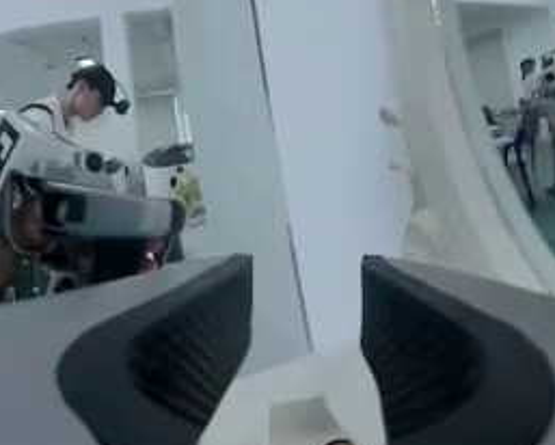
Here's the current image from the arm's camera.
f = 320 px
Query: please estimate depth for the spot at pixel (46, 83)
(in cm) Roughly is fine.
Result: roughly 303 cm
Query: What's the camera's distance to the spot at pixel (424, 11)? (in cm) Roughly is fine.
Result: roughly 23 cm
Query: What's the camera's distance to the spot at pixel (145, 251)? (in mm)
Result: roughly 251 mm
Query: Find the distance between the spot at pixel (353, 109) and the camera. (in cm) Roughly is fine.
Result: roughly 46 cm
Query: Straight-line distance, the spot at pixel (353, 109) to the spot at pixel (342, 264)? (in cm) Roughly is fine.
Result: roughly 37 cm
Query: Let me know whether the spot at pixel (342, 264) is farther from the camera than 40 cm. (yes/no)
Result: yes
